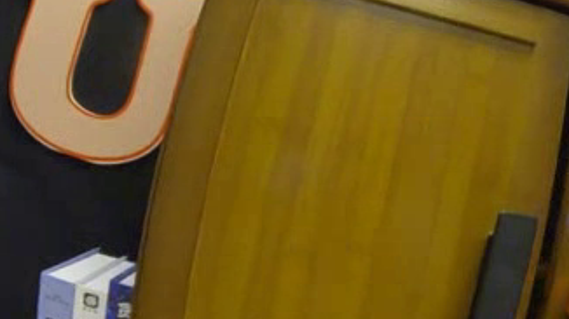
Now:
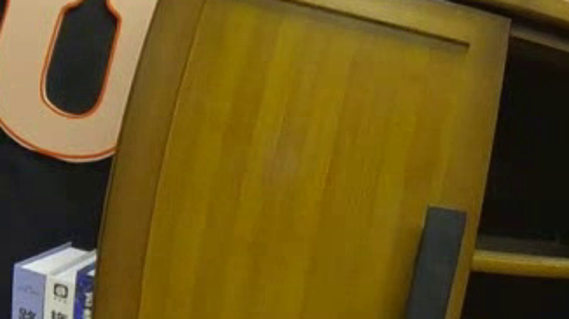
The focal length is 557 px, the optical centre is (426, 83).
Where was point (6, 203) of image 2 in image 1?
[28, 206]
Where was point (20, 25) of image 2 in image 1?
[45, 21]
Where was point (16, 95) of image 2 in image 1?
[41, 94]
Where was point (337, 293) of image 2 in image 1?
[397, 305]
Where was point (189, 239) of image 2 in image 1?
[239, 248]
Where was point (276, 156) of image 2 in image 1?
[336, 158]
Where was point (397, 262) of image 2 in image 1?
[460, 271]
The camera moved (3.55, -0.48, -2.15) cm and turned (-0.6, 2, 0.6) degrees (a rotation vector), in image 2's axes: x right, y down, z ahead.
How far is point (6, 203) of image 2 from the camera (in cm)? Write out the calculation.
In image 1: (28, 206)
Lens distortion: too large to triangulate
Depth by eye ≈ 68.0 cm
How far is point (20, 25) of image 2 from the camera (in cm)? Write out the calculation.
In image 1: (45, 21)
Lens distortion: too large to triangulate
Depth by eye ≈ 70.8 cm
